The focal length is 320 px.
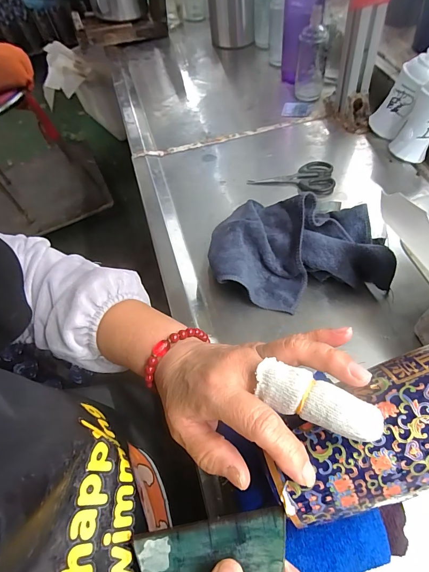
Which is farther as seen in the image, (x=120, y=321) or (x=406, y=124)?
(x=406, y=124)

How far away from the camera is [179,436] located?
0.648 ft

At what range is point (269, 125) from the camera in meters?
0.654

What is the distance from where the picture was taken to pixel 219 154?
613mm

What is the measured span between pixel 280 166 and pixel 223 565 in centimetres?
56.6

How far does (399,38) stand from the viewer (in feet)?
2.472

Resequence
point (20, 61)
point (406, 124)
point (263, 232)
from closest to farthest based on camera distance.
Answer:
1. point (263, 232)
2. point (406, 124)
3. point (20, 61)

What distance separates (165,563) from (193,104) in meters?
0.766

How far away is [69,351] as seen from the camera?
286 millimetres

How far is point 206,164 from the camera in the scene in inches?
23.58

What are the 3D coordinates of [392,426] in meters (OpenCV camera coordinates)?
(0.103, 0.082, 0.163)

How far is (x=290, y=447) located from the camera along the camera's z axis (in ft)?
0.523

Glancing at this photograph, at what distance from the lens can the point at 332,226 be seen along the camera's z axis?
1.300 ft

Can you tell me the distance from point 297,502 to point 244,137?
0.610 meters

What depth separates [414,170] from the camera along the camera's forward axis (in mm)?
529

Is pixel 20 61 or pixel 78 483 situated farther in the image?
pixel 20 61

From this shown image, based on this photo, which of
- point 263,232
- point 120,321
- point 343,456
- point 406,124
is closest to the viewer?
point 343,456

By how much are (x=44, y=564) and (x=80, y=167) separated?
180.9 centimetres

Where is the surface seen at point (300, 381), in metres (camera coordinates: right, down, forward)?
(0.049, 0.056, 0.169)

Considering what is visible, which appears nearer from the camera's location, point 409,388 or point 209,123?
point 409,388

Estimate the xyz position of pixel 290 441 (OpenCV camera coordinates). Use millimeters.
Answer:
(43, 88, 161)

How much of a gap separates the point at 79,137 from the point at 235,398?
2279 millimetres

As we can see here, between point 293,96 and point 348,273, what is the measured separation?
0.475 meters
